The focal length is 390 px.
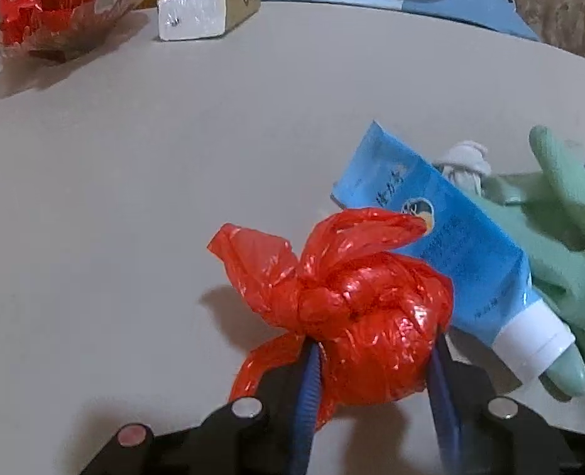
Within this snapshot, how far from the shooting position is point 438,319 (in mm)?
107

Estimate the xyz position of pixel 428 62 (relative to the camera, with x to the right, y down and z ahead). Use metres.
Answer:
(0.125, -0.171, 0.330)

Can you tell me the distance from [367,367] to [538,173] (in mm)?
133

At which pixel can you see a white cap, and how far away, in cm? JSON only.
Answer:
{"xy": [535, 340], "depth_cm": 11.4}

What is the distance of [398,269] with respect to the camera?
11.1cm

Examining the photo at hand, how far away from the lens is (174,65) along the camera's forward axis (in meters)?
0.342

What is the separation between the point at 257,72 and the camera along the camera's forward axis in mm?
317

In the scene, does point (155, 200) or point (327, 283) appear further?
point (155, 200)

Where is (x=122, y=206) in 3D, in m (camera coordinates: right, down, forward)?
(-0.102, -0.018, 0.213)

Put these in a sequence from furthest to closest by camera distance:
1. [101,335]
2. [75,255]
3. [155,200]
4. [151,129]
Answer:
1. [151,129]
2. [155,200]
3. [75,255]
4. [101,335]

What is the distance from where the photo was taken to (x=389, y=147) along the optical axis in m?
0.174

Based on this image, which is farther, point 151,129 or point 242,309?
point 151,129

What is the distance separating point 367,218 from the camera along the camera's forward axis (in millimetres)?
120

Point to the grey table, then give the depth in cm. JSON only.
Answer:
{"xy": [120, 183], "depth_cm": 22.7}

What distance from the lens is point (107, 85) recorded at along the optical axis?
1.078 ft

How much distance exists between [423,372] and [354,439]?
45 millimetres

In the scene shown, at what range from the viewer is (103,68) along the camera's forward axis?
14.25 inches

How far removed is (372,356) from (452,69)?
1.056 ft

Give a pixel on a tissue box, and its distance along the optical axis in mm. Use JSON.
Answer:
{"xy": [208, 4], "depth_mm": 353}

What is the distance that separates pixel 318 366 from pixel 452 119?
22.7 centimetres

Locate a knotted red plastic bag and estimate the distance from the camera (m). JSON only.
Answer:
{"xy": [366, 308], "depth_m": 0.106}
